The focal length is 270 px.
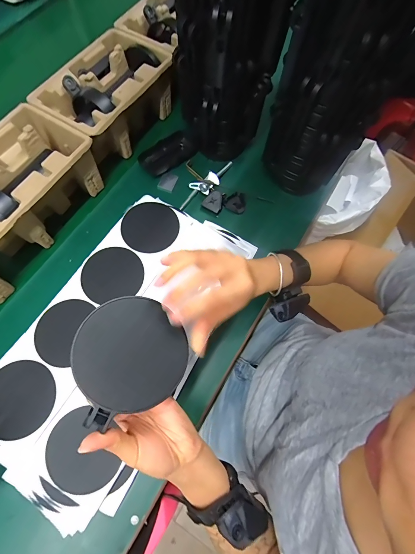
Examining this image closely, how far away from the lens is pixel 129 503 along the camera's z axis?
0.347 meters

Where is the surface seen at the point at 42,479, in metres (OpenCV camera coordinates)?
(-0.201, 0.246, 0.325)

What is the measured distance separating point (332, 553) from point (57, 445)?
312 mm

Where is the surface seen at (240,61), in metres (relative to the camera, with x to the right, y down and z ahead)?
(0.042, -0.273, 0.339)

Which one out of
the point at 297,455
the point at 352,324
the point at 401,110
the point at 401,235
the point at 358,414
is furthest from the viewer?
the point at 401,235

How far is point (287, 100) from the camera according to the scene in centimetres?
36.2

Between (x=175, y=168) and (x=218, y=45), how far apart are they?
0.207m

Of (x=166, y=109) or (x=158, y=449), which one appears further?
(x=166, y=109)

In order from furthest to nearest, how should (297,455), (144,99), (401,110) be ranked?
(401,110), (144,99), (297,455)

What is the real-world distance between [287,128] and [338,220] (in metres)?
0.438

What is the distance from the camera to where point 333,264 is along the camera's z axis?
1.374ft

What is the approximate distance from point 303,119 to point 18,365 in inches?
20.23

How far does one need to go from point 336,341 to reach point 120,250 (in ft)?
1.088

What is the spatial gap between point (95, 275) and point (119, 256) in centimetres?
4.7

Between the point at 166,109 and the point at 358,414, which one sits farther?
the point at 166,109

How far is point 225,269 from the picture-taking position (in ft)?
0.808

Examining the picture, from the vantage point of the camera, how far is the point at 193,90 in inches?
15.48

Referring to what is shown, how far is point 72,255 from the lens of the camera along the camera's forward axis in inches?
17.85

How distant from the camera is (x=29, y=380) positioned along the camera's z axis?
14.20 inches

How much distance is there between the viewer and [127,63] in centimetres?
50.5

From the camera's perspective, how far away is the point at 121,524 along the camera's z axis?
334 mm

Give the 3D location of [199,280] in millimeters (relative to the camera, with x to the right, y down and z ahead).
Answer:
(-7, 3, 242)

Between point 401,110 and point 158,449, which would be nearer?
point 158,449
